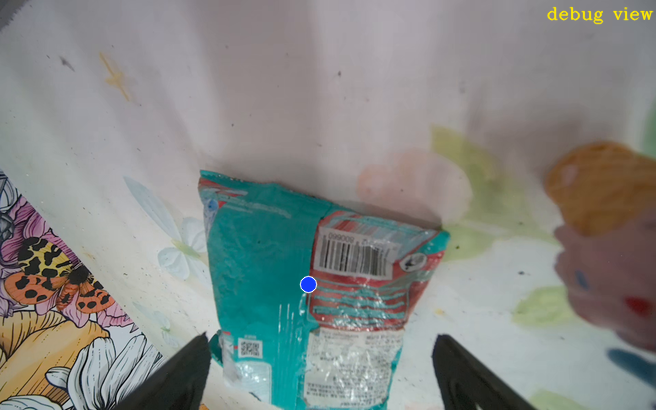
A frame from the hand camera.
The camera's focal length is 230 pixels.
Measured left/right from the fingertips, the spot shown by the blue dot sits 0.5 cm left.
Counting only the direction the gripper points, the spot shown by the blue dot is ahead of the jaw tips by 1.8 cm.
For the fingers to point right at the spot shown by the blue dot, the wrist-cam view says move up.
